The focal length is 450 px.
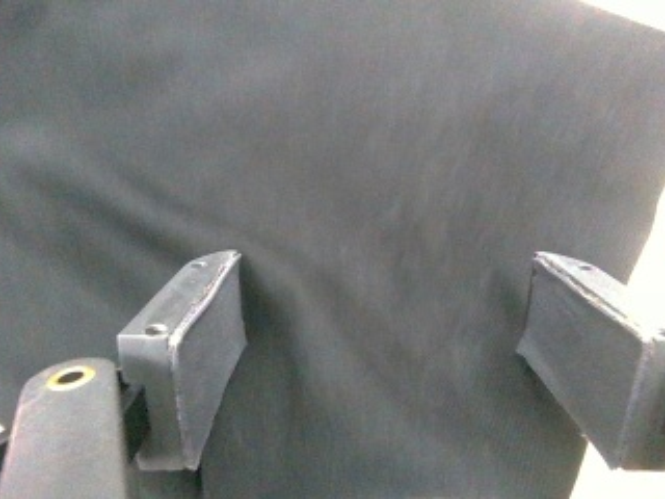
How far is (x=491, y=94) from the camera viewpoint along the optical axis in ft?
0.482

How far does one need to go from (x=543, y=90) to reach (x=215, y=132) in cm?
10.9

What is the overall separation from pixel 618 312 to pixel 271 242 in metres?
0.088

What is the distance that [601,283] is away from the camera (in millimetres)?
85

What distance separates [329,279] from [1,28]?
16.1cm

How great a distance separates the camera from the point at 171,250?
5.33 inches

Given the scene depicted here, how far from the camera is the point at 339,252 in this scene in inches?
5.08

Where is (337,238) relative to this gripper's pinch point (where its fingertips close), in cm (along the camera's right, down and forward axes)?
(-1.0, -1.2, 1.9)

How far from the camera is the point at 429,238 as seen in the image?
131 mm

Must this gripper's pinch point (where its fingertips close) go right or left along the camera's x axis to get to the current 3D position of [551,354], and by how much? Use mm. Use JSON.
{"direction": "right", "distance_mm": 34}

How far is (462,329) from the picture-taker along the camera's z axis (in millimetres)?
123

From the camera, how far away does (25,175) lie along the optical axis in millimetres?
149

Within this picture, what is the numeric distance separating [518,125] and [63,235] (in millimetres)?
148

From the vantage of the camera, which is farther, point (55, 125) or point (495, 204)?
point (55, 125)

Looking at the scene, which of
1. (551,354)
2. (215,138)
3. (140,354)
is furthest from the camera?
(215,138)

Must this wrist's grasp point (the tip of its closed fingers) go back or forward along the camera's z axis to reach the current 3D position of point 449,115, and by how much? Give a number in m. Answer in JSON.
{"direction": "forward", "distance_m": 0.033}

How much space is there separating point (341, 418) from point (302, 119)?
94 mm

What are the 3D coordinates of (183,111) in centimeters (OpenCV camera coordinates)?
(-5.1, -4.7, 15.4)

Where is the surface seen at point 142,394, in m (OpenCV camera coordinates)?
(-0.029, 0.022, 0.069)

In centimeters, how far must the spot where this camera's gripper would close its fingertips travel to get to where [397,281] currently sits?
1.8

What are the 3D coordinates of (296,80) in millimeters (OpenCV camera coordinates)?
(-12, -59, 156)

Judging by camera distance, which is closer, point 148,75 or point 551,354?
point 551,354

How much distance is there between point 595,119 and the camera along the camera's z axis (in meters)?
0.143

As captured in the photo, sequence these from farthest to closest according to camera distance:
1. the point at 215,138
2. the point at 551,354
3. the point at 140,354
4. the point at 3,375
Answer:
the point at 215,138, the point at 3,375, the point at 551,354, the point at 140,354

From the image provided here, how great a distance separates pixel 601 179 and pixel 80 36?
189 millimetres

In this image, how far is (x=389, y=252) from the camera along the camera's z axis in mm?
130
